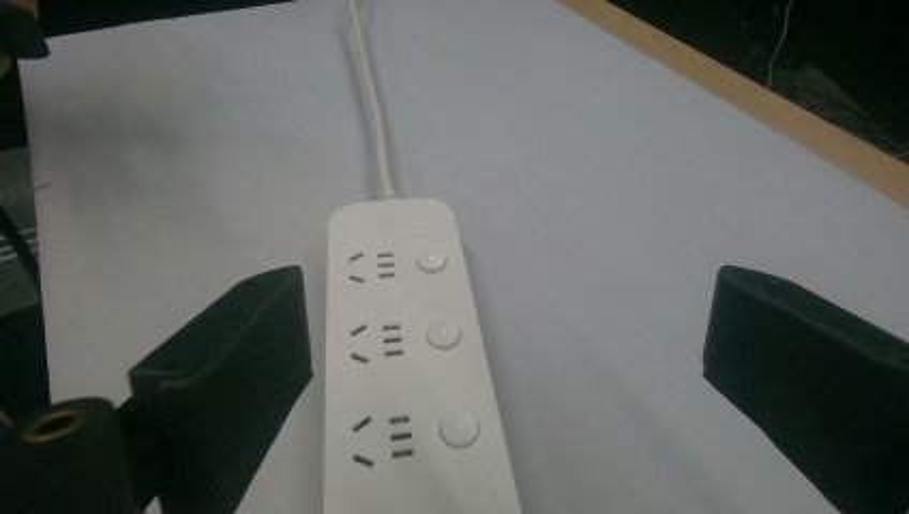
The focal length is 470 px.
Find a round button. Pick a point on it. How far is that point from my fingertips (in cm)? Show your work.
Where the fingertips would meet: pixel (490, 292), depth ≈ 11.2 cm
Round button: pixel (459, 427), depth ≈ 17.7 cm
Forward = object depth - fingertip depth = 17.7 - 11.2 = 6.5 cm
Right of the fingertips ≈ -0.6 cm
Down from the fingertips ≈ 5.6 cm
Straight-line distance = √(forward² + right² + down²) = √(6.5² + (-0.6)² + 5.6²) = 8.6 cm
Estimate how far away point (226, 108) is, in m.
0.357
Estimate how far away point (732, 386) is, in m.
0.088
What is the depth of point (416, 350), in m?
0.199
